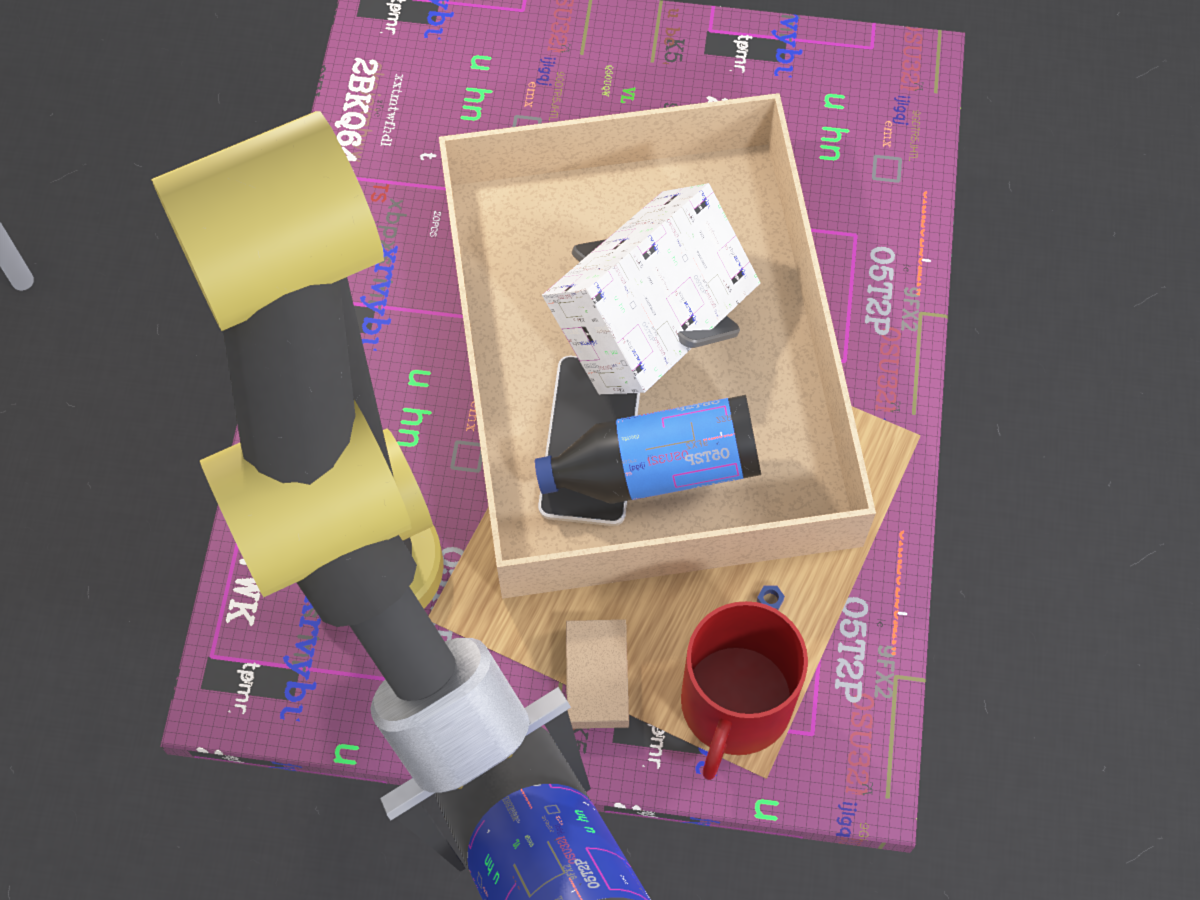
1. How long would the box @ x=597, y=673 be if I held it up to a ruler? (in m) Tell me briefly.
Best guess, 0.09 meters.
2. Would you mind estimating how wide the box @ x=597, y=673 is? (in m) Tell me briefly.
Best guess: 0.05 meters.
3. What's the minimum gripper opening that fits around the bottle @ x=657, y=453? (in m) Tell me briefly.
I'd say 0.06 meters.
